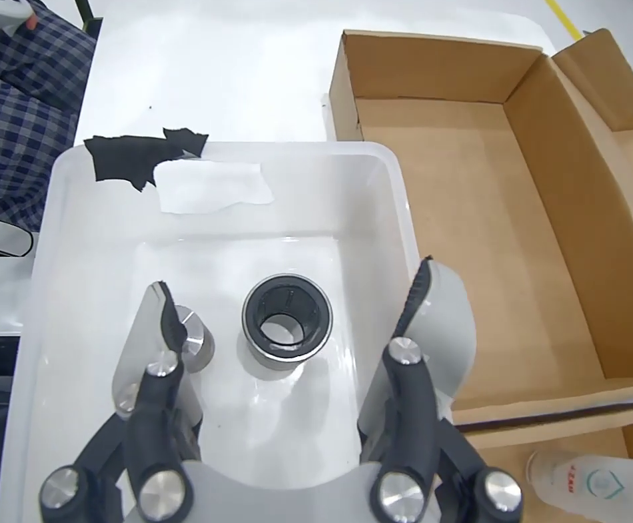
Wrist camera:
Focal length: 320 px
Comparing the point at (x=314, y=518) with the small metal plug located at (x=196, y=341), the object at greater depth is the small metal plug located at (x=196, y=341).
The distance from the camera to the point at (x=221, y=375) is 22 cm.
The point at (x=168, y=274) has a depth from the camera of 25 cm.
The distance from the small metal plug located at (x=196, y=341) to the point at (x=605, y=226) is 34 cm.
